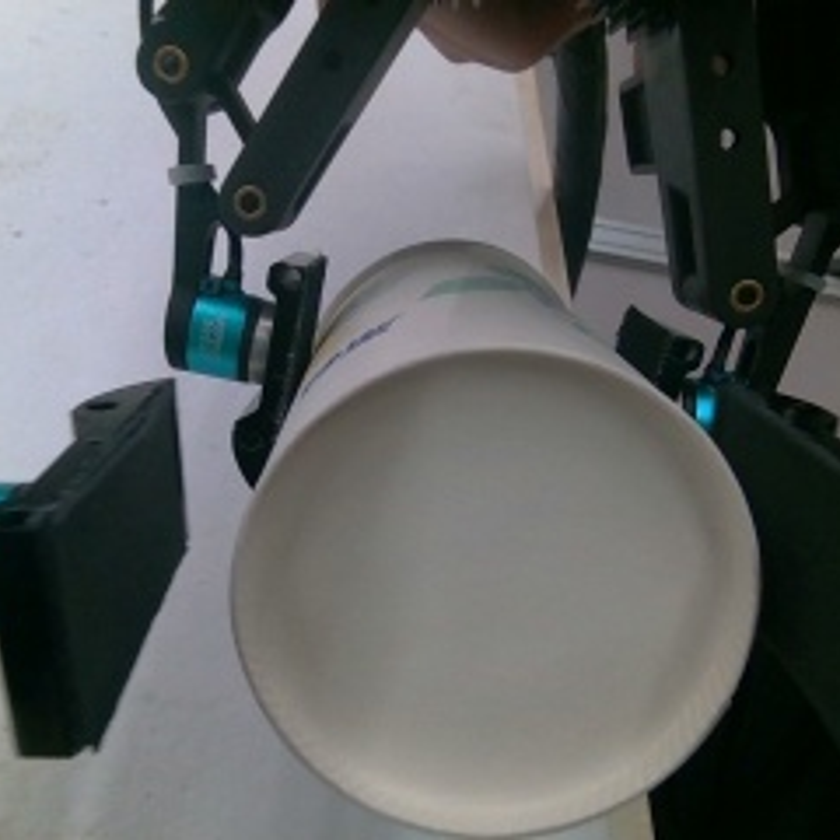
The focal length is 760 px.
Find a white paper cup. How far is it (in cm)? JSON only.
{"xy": [495, 586], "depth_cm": 7.7}
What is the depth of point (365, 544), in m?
0.076
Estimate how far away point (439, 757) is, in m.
0.080
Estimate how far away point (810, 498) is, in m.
0.083
